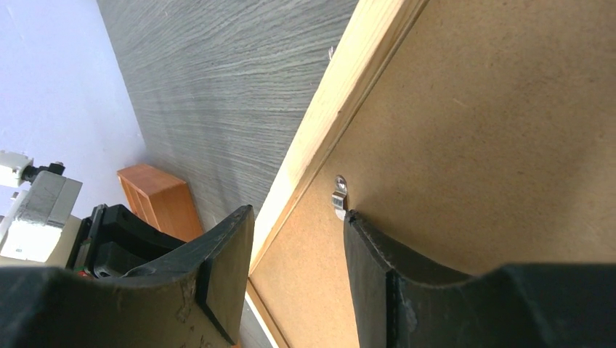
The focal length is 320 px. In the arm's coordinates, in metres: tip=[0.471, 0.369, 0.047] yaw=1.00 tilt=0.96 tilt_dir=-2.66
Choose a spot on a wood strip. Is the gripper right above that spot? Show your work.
Wood strip: at (381, 21)
Where the gripper would land: (331, 201)
Error right in the image ≈ 0.032 m
Error up in the image ≈ 0.083 m
Image right, in the arm's axes = (cos(yaw), sin(yaw)) = (cos(1.00), sin(1.00)) = (0.540, 0.841)
Image up, in the arm's axes = (-sin(yaw), cos(yaw)) = (-0.841, 0.540)
Move = error right · image right + error up · image up = 0.032 · (0.540, 0.841) + 0.083 · (-0.841, 0.540) = (-0.053, 0.072) m
Target = tip + move = (0.471, 0.369) + (-0.053, 0.072) = (0.418, 0.441) m
Length of the move = √((-0.053)² + 0.072²) = 0.089 m
Lined up (within 0.02 m)? 0.089 ≥ 0.02, so no
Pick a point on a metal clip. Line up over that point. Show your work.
Metal clip: at (338, 196)
Where the gripper would land: (331, 201)
Error right in the image ≈ 0.006 m
Error up in the image ≈ 0.006 m
Image right, in the arm's axes = (cos(yaw), sin(yaw)) = (cos(1.00), sin(1.00)) = (0.540, 0.841)
Image up, in the arm's axes = (-sin(yaw), cos(yaw)) = (-0.841, 0.540)
Move = error right · image right + error up · image up = 0.006 · (0.540, 0.841) + 0.006 · (-0.841, 0.540) = (-0.002, 0.008) m
Target = tip + move = (0.471, 0.369) + (-0.002, 0.008) = (0.469, 0.377) m
Length of the move = √((-0.002)² + 0.008²) = 0.008 m
Lined up before moving (within 0.02 m)? 0.008 < 0.02, so yes
